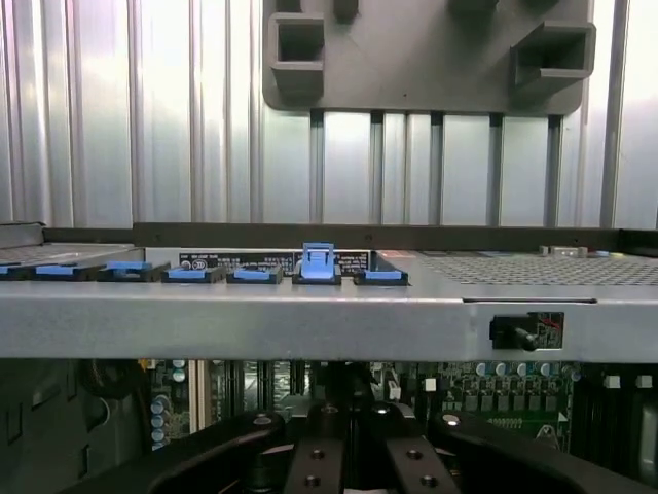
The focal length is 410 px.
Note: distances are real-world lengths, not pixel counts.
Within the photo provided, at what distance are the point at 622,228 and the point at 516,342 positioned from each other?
215mm

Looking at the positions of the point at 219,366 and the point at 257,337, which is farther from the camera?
the point at 219,366

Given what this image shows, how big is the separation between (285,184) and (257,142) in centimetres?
3.3

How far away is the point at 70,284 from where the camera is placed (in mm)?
118

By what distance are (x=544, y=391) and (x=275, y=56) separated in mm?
264

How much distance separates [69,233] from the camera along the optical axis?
0.264 m

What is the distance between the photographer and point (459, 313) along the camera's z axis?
0.105m

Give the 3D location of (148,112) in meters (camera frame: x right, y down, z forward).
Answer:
(-0.118, -0.091, 0.263)

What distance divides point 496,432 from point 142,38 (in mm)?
292

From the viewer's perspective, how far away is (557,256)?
0.229 m

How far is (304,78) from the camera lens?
0.769 feet

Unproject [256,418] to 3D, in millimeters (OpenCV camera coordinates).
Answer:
(-18, 42, 103)

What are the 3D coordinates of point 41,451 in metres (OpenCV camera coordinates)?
(-0.122, 0.085, 0.171)

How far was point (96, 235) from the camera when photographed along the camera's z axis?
26.4cm

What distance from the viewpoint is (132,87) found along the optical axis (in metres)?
0.262

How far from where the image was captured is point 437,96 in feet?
0.858

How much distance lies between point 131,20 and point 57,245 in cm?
15.2

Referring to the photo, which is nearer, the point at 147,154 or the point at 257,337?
the point at 257,337

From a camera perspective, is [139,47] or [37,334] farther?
[139,47]

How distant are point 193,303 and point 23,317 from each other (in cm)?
4.4

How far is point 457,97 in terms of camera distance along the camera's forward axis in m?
0.262
